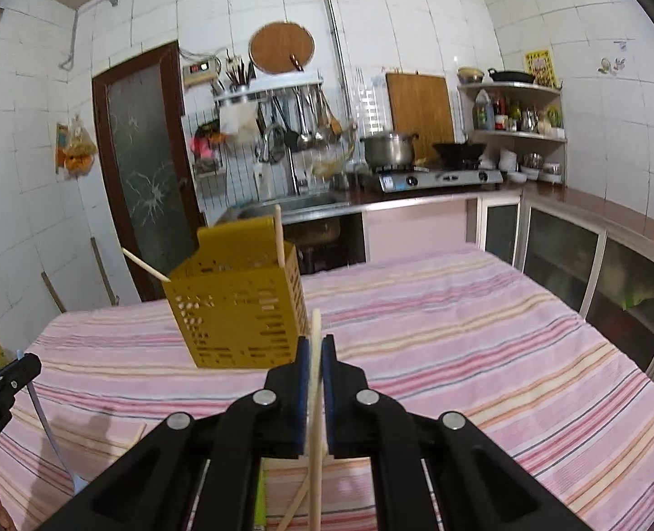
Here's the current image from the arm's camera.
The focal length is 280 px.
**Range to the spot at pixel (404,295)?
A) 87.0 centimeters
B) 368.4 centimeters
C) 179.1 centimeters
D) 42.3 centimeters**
D

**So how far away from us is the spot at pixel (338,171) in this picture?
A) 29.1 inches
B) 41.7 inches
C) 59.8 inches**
C

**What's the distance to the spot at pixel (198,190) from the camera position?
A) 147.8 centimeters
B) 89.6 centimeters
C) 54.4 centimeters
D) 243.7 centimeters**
A

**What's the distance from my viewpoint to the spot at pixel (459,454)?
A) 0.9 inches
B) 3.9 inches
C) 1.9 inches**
C

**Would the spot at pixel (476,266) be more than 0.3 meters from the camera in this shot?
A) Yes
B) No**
A

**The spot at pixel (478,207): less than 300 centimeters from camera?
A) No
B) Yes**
B

